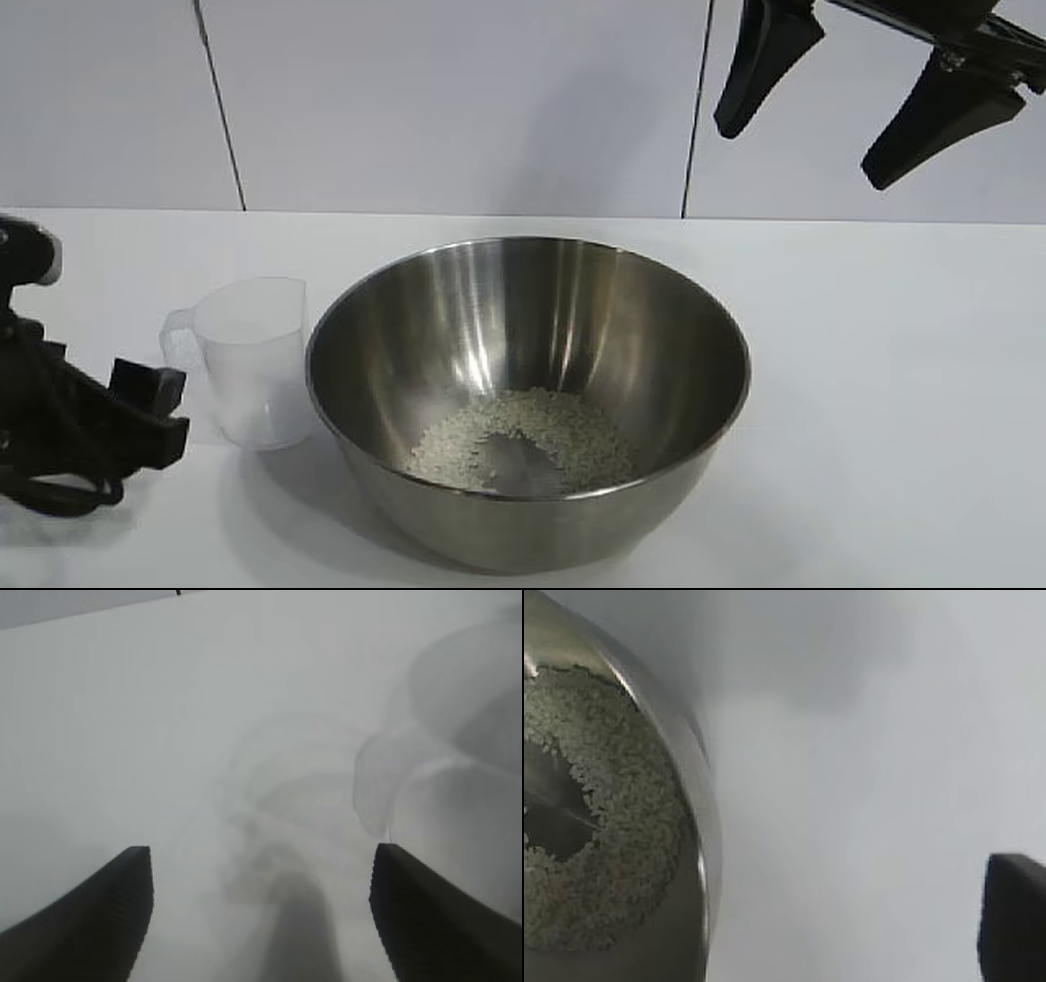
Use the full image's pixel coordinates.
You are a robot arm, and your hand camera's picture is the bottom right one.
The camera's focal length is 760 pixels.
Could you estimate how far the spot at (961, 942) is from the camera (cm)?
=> 29.4 centimetres
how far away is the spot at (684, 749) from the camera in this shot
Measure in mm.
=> 234 millimetres
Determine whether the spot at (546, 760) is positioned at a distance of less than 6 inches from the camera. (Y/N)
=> N
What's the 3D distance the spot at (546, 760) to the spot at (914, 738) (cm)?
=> 14.7 centimetres
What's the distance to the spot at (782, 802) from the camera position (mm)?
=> 300 millimetres
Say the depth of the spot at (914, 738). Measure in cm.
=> 28.8 centimetres
